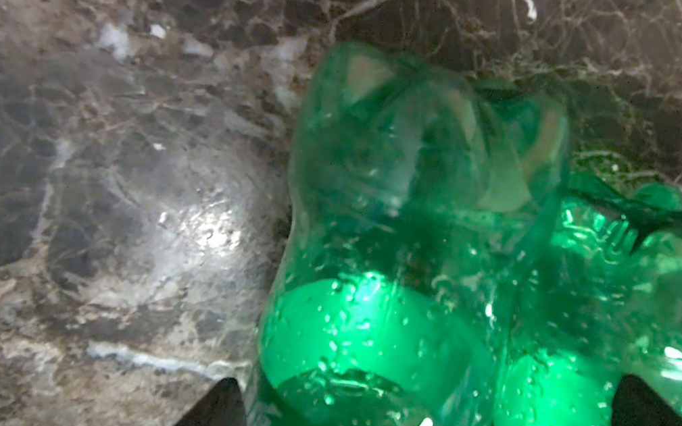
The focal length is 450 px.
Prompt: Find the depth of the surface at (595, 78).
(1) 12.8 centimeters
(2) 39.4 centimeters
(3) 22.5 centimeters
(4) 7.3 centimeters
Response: (1) 12.8 centimeters

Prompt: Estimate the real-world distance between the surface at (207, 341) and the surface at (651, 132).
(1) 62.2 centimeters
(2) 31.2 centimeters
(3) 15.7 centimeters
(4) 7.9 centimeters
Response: (3) 15.7 centimeters

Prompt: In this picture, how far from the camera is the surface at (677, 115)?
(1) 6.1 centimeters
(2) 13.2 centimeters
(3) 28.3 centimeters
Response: (2) 13.2 centimeters

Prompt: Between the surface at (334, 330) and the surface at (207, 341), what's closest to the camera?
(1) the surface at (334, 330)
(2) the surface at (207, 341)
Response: (1) the surface at (334, 330)

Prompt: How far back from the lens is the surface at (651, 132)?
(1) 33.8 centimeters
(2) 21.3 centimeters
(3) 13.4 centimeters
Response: (3) 13.4 centimeters

